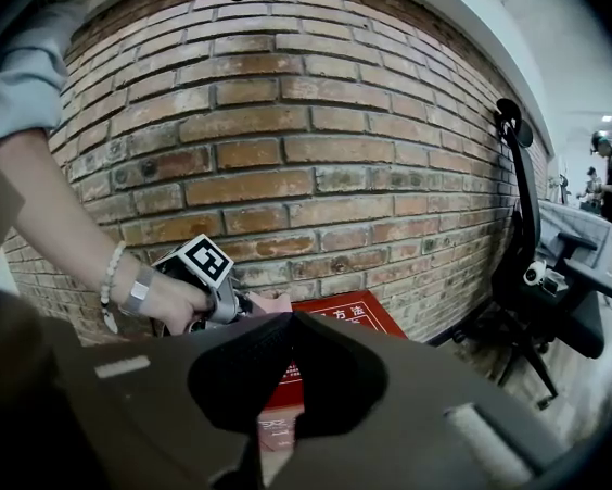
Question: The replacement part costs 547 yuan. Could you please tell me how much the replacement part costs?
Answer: 547 yuan

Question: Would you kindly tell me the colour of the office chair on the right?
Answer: Black

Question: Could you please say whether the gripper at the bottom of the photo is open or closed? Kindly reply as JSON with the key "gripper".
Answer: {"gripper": "closed"}

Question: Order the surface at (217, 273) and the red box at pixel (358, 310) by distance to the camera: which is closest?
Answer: The surface at (217, 273)

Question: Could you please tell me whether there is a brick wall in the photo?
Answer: Yes, there is.

